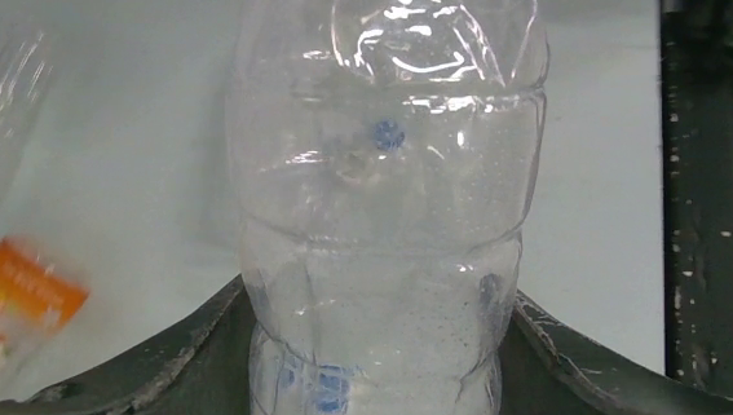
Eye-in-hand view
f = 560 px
Query: Where along the depth axis is point 144,370, counting from the camera? (in inches)
Result: 3.4
Query: Where along the depth axis is point 591,332, counting from the camera? (in inches)
Result: 13.4
Query: Where along the depth axis is point 148,135, counting from the camera? (in inches)
Result: 18.1
Query: Where along the depth axis is point 583,27, counting from the camera? (in inches)
Result: 17.2
Query: Where along the depth axis is point 155,233, counting from the camera? (in inches)
Result: 16.5
Query: Where along the depth axis is point 96,288, counting from the camera? (in inches)
Result: 16.0
